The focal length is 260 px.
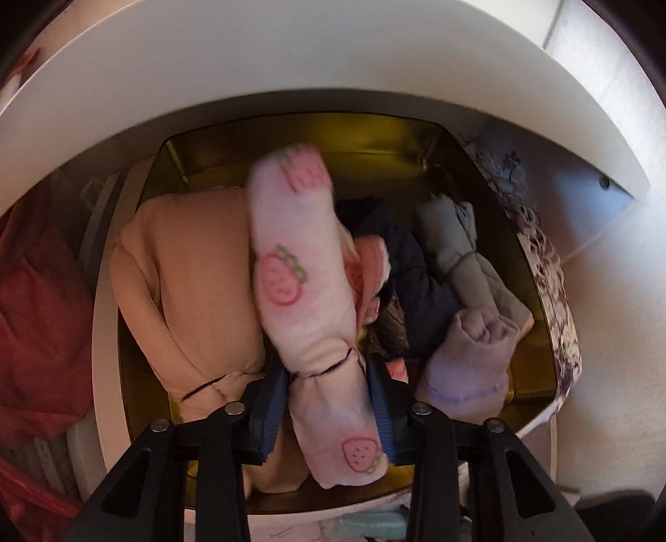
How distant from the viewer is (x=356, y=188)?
10.10 inches

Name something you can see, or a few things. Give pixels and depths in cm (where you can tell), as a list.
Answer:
- pink strawberry-print roll (300, 267)
- grey roll (454, 246): 19.3 cm
- gold-lined tin (375, 138): 25.9 cm
- lavender roll (470, 367): 14.6 cm
- white curved panel (333, 63)

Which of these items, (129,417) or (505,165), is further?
(505,165)

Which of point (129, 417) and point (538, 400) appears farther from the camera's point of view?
point (538, 400)

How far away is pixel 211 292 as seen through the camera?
4.56 inches

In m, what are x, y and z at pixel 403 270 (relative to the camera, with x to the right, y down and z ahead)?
(0.051, -0.012, 0.175)

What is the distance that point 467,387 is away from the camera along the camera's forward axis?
148mm

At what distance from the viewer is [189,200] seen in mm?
120

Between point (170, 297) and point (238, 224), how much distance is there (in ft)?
0.166

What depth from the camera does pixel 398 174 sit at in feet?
0.891

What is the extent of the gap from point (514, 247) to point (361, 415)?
20.5 centimetres

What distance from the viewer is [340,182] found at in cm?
25.7

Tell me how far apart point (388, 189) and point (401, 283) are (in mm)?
138

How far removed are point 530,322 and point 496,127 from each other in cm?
30.0

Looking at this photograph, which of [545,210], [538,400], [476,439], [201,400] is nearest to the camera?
[476,439]

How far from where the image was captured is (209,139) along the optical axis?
21.7cm

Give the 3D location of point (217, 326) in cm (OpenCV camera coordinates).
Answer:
(-5.6, 1.9, 11.6)

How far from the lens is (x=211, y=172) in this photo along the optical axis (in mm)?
249
